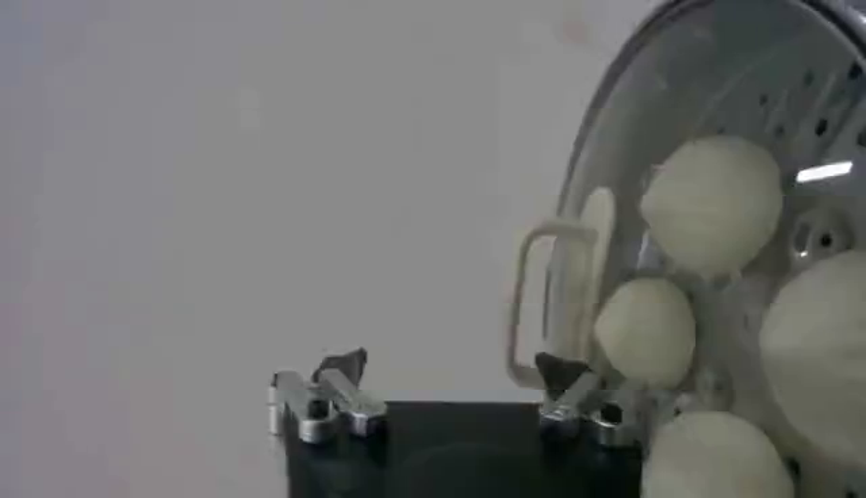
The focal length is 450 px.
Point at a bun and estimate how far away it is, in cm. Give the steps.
Position in the image: (711, 203)
Opposite edges: (671, 156), (759, 250)
Apparent size = sqrt((759 - 671)^2 + (250 - 156)^2) = 129 px
True size: about 6.6 cm
Distance from the camera = focal length * true size / apparent size = 450 * 6.6 / 129 = 23.0 cm
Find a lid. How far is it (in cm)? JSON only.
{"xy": [758, 203], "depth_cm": 22.1}
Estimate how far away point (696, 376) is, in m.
0.273
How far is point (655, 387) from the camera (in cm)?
29.3
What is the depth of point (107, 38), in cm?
56.6
